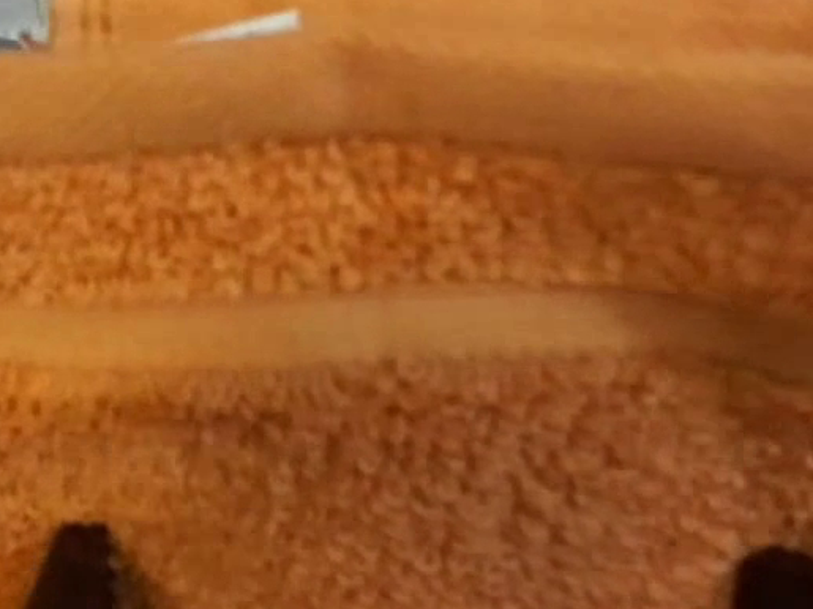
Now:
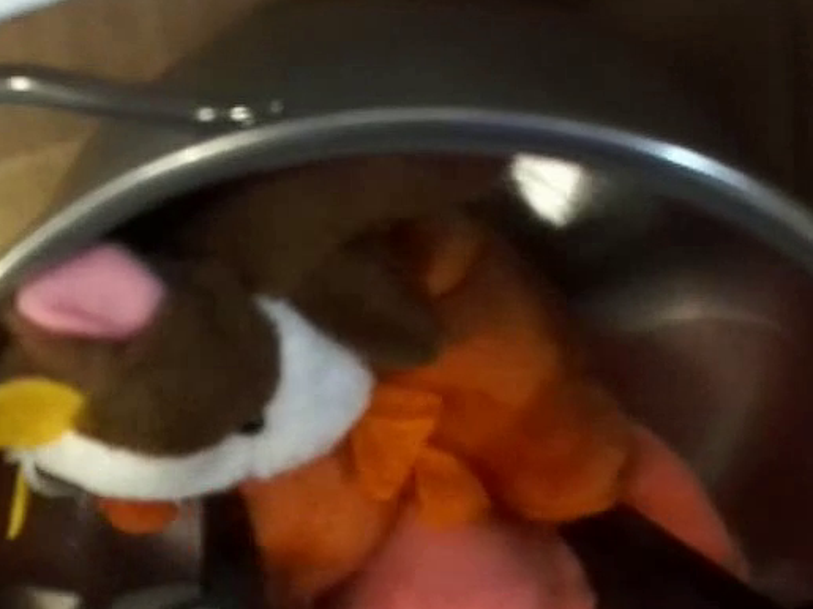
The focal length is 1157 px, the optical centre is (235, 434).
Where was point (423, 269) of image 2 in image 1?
out of view
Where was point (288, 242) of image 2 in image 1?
out of view
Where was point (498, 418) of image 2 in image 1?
out of view
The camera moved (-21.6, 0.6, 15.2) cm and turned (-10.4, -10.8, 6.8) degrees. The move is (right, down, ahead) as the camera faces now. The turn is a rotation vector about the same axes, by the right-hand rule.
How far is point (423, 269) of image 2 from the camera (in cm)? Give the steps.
Match in image 1: out of view, so can't triangulate
Depth by eye ≈ 13.7 cm
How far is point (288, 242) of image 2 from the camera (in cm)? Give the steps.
Match in image 1: out of view, so can't triangulate
Depth by eye ≈ 13.1 cm
